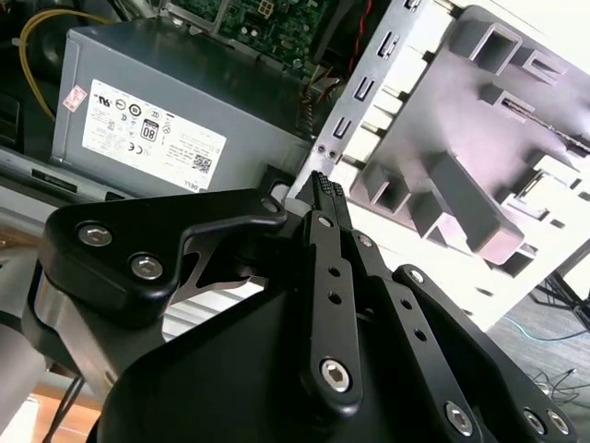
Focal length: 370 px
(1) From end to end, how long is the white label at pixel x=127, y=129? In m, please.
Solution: Roughly 0.077 metres.
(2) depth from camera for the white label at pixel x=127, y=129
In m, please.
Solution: The camera is 0.210 metres from the white label at pixel x=127, y=129.
